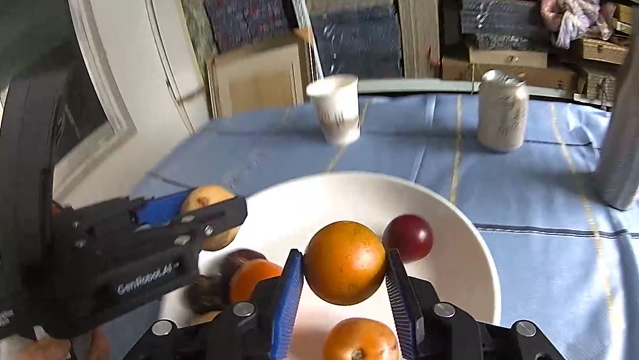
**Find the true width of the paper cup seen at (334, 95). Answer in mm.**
For the paper cup seen at (334, 95), the width is 58 mm.

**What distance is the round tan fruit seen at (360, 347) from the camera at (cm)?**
The distance between the lens and the round tan fruit seen at (360, 347) is 13.5 cm.

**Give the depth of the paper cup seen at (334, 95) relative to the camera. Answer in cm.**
Seen from the camera, the paper cup seen at (334, 95) lies at a depth of 35.0 cm.

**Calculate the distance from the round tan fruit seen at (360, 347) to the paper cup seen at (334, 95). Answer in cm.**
The round tan fruit seen at (360, 347) and the paper cup seen at (334, 95) are 29.9 cm apart.

